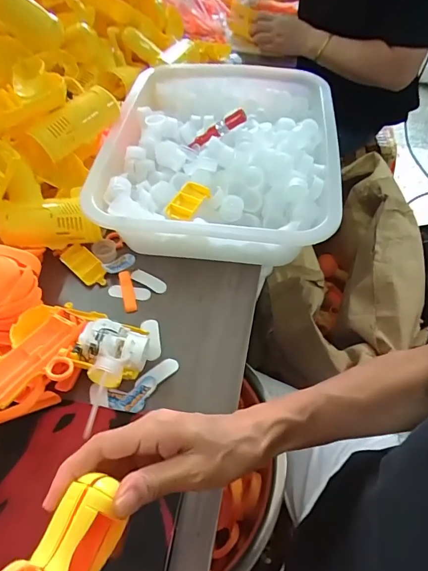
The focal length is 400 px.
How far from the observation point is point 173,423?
260 mm

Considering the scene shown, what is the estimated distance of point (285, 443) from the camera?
294 millimetres

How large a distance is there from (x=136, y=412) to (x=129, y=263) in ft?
0.651

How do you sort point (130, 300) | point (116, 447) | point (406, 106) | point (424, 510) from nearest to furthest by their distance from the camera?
point (424, 510) → point (116, 447) → point (130, 300) → point (406, 106)

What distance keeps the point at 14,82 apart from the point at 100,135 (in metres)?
0.129

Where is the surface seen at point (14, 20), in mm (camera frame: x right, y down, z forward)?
(-284, -377, 579)

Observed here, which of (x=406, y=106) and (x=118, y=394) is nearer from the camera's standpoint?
(x=118, y=394)

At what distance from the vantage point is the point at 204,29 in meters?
0.912

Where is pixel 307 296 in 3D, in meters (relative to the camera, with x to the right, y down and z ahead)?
(0.156, 0.019, 0.661)

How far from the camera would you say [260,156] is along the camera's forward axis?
51.1 cm

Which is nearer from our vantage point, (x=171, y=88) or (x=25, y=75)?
(x=25, y=75)

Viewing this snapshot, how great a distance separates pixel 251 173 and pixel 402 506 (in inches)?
15.50

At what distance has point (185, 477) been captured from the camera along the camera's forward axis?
0.250 m

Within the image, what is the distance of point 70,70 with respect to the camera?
1.991ft

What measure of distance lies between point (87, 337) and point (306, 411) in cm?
22.5

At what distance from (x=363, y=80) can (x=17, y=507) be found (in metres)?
0.923

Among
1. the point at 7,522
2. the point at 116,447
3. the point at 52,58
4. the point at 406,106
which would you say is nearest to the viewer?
the point at 116,447

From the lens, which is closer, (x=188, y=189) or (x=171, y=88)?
(x=188, y=189)

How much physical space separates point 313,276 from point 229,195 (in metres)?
0.291

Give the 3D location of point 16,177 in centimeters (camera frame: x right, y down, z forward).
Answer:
(-23.9, -13.1, 48.8)

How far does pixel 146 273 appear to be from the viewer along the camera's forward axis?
1.631 ft

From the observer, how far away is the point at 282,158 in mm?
505

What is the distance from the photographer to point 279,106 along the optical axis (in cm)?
65.1
